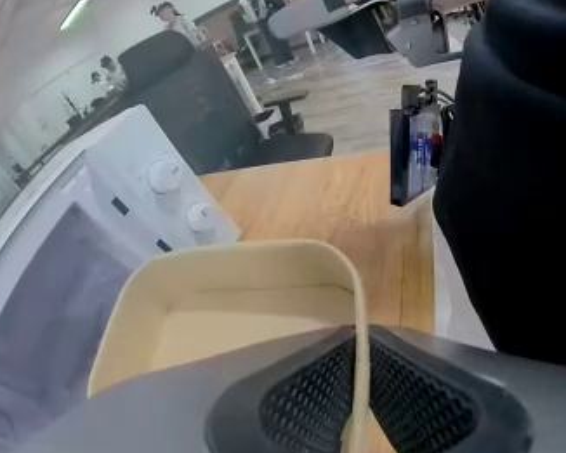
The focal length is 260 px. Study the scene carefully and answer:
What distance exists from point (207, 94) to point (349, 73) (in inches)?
93.65

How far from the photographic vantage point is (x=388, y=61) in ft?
8.740

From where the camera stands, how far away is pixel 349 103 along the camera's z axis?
2331 mm

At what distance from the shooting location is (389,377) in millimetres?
85

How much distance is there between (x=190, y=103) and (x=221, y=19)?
157.68 inches

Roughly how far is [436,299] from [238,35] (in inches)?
198.52

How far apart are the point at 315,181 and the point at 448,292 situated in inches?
11.77

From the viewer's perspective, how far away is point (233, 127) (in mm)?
1304

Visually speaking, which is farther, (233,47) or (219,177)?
(233,47)

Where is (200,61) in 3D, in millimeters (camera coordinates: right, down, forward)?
(-417, -739, 1101)

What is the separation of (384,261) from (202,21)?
521.0 cm

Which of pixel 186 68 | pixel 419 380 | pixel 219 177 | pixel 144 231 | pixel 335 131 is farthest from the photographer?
pixel 335 131

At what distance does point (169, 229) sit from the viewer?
0.336 meters

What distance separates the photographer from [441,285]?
25.1 centimetres

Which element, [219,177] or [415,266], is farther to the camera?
[219,177]

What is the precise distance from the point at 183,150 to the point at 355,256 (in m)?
1.005

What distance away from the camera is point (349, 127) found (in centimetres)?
206.7

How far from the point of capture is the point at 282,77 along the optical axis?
369.6 cm

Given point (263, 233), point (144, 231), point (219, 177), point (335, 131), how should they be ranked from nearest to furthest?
point (144, 231) → point (263, 233) → point (219, 177) → point (335, 131)

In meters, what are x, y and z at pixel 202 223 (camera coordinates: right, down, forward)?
(-0.107, -0.004, 0.358)

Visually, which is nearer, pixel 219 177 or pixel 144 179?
pixel 144 179

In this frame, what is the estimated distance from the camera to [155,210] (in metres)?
0.316

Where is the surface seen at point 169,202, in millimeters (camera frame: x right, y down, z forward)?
(-142, -28, 329)
